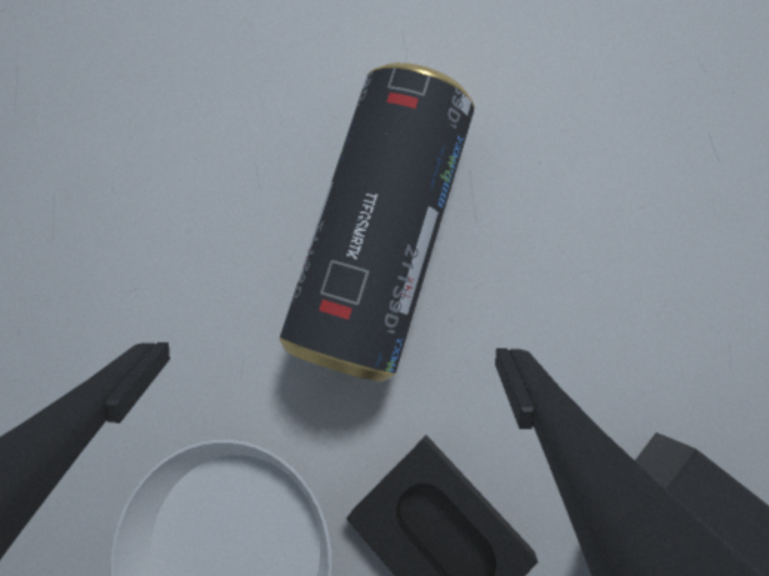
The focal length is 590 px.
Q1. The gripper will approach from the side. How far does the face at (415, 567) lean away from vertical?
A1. 90°

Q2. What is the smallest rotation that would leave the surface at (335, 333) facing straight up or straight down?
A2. 5°

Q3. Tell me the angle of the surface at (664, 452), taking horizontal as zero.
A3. 90°

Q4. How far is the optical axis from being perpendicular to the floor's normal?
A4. 80°

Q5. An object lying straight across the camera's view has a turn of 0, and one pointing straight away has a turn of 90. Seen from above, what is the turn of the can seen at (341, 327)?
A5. 73°

